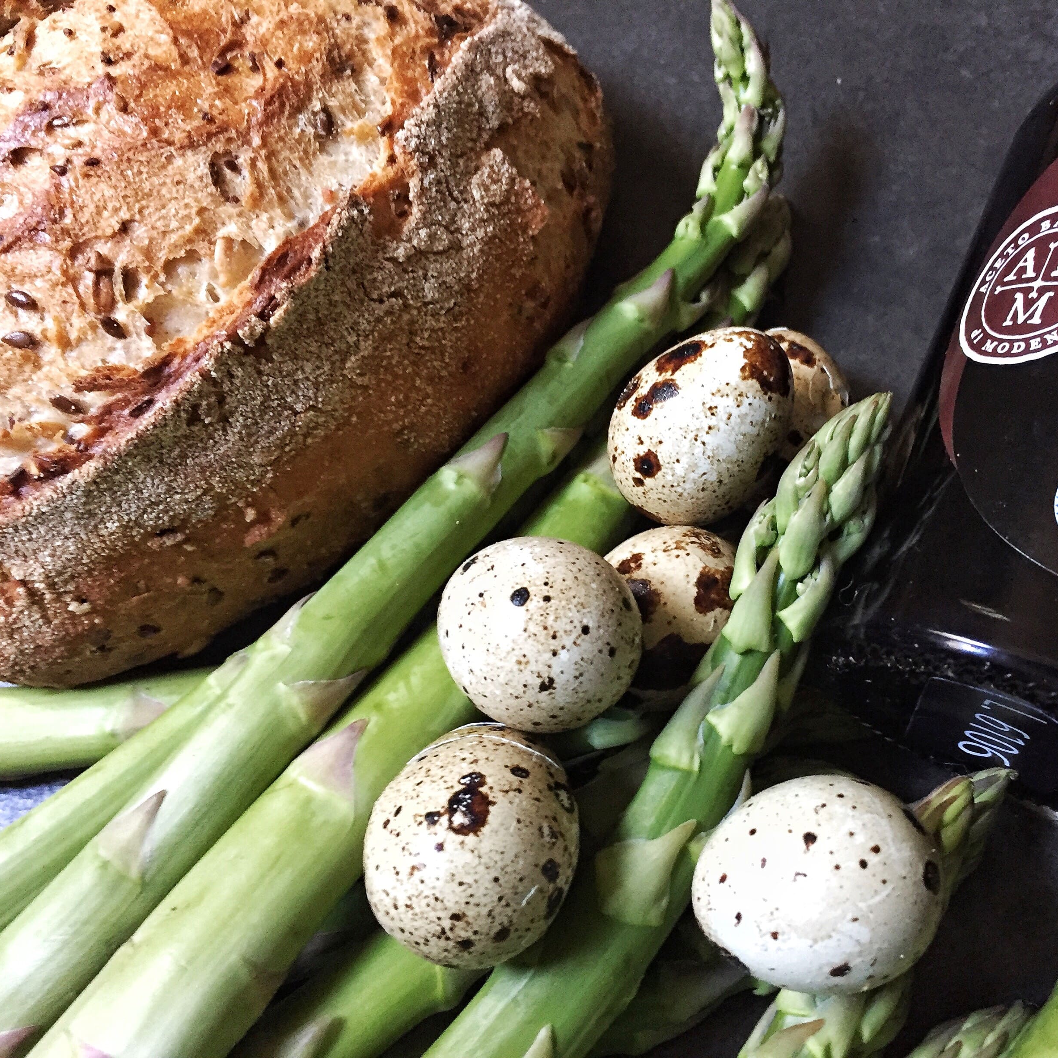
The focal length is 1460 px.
depth of the round burgundy logo at pixel (x=1048, y=285)
Give it in centimetres. Just the number.
Answer: 19.4
need width of the speckled quail egg at pixel (x=820, y=886)
Give it in centimetres. Just the number.
Answer: 2.7
Based on this photo, what's the distance between the round burgundy logo at pixel (x=1048, y=285) and the speckled quail egg at pixel (x=820, y=886)? Give it in centimetres. Just the number.
Answer: 8.4
